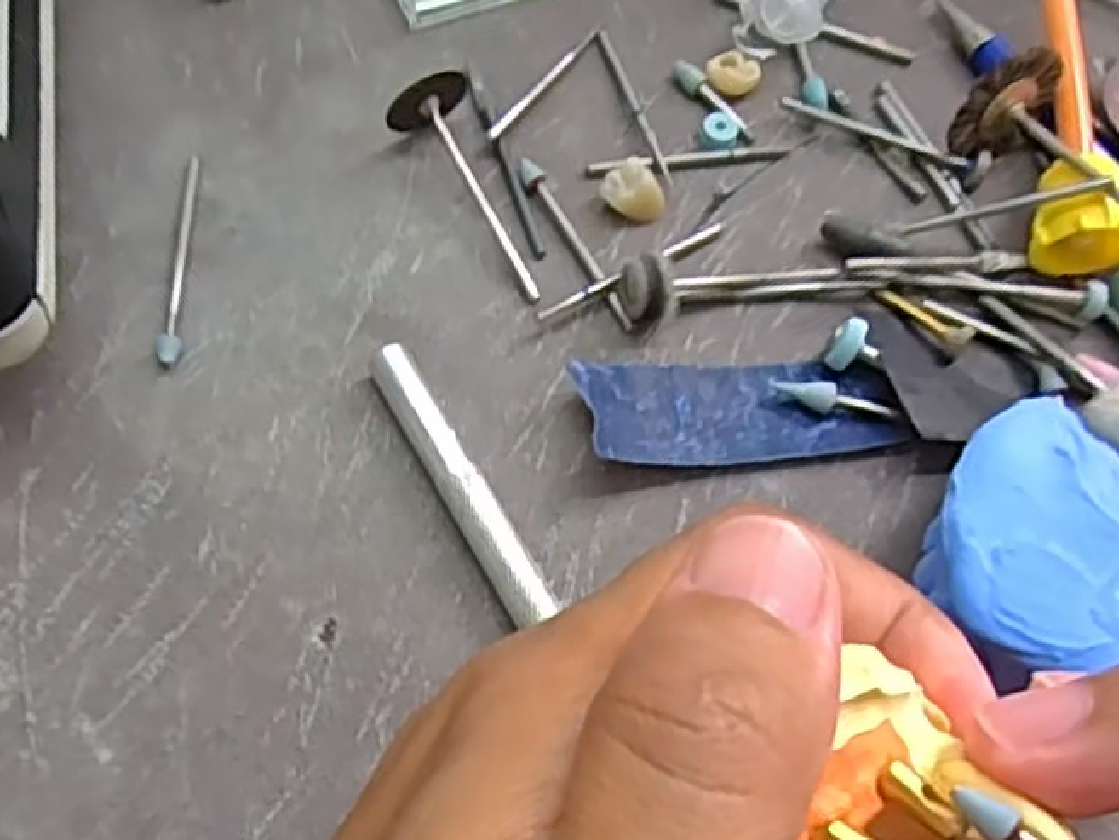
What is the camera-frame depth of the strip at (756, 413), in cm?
19.8
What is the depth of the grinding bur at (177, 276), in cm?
20.5
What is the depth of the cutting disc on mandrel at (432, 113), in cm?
20.9
